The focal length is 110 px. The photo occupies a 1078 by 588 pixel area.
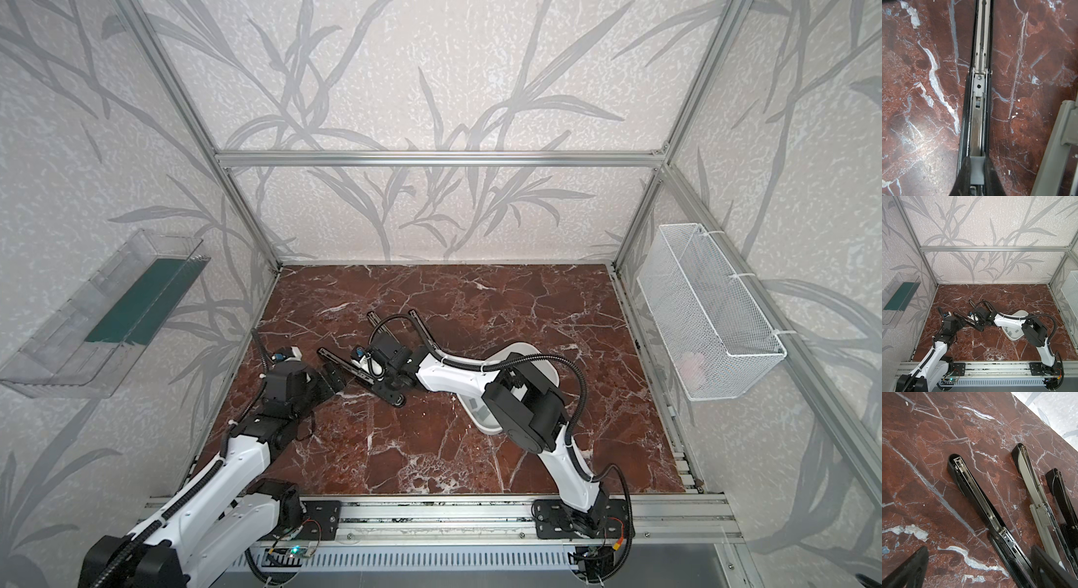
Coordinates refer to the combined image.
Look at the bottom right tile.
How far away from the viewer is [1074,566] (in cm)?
21.7

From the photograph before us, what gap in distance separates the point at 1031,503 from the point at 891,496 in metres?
0.269

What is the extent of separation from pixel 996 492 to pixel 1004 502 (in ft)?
0.092

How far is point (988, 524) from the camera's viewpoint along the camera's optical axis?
181 millimetres

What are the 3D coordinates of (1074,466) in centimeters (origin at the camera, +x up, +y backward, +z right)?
(8.2, -41.0, 35.2)

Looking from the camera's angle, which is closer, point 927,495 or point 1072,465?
point 927,495

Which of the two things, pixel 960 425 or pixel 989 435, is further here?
pixel 989 435

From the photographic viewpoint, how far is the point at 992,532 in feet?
0.587

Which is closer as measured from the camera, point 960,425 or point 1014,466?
point 960,425

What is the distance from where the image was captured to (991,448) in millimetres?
259

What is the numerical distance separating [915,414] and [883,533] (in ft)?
0.633

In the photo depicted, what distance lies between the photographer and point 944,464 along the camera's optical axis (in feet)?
0.649

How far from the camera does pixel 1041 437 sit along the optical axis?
36.9 cm

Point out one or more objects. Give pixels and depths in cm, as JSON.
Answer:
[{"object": "grey stapler", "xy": [1033, 487], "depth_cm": 24.3}]

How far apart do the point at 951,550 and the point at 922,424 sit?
21.3 cm

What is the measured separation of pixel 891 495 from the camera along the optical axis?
0.498 ft

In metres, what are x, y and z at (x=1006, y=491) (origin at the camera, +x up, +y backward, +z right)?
(-0.002, -0.240, 0.059)

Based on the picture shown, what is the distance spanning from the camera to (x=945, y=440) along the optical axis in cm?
21.3
